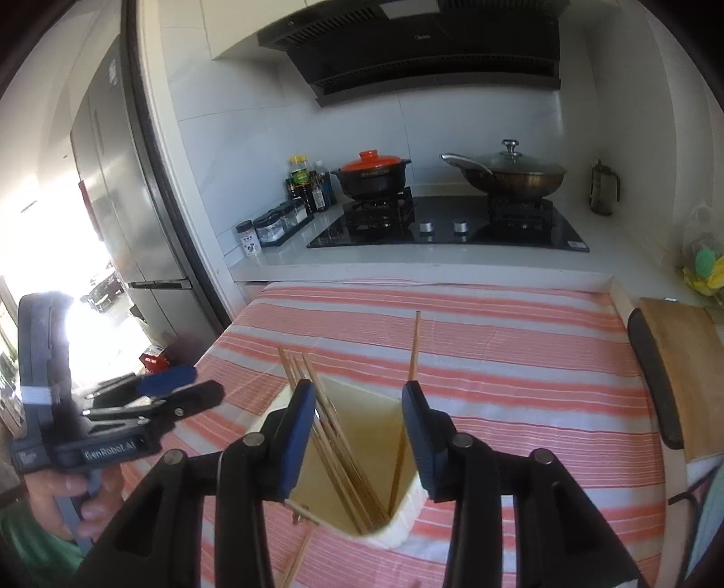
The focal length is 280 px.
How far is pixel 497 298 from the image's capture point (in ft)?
1.655

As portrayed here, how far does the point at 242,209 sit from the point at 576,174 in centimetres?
121.7

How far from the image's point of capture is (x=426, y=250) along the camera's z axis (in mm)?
612

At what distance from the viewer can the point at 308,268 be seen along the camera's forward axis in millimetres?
689

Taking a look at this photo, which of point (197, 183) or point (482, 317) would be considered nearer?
point (482, 317)

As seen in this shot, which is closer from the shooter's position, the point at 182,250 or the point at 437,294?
the point at 437,294

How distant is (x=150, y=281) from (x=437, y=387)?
1250 millimetres

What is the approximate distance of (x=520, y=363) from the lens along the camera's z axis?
1.221ft

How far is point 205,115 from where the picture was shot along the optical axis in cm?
60.0

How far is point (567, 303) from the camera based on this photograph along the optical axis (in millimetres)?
441

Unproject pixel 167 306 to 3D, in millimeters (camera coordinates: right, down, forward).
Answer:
(-869, -27, 1059)

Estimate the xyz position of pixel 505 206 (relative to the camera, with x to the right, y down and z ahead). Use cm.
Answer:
(40.1, -28.8, 63.7)

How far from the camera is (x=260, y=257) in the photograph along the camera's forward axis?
810 millimetres

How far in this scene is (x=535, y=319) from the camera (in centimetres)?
43.4

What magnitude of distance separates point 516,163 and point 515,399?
57.1 cm

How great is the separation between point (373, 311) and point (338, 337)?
0.093 metres

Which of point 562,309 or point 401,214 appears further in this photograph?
point 401,214
